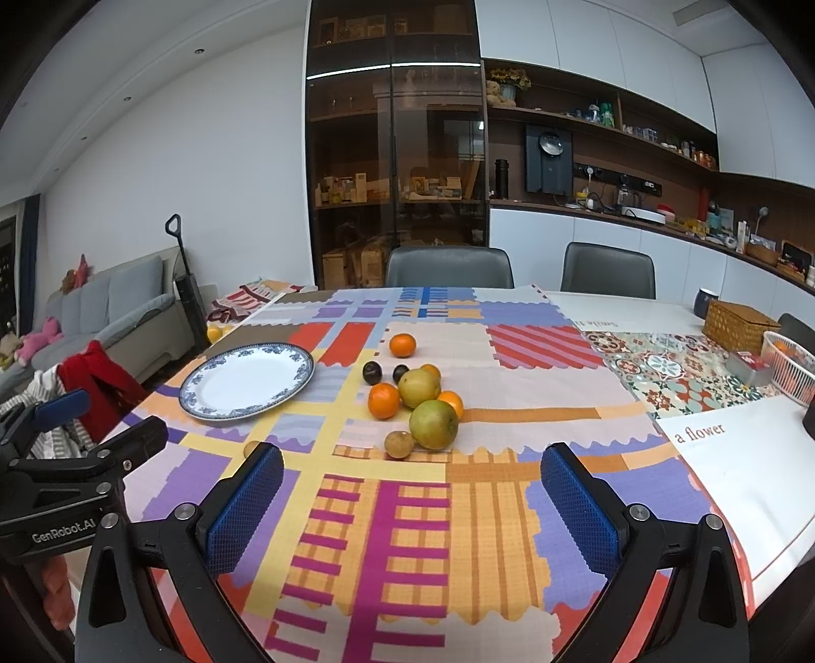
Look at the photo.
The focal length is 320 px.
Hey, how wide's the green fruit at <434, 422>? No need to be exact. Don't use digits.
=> two inches
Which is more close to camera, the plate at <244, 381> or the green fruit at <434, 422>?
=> the green fruit
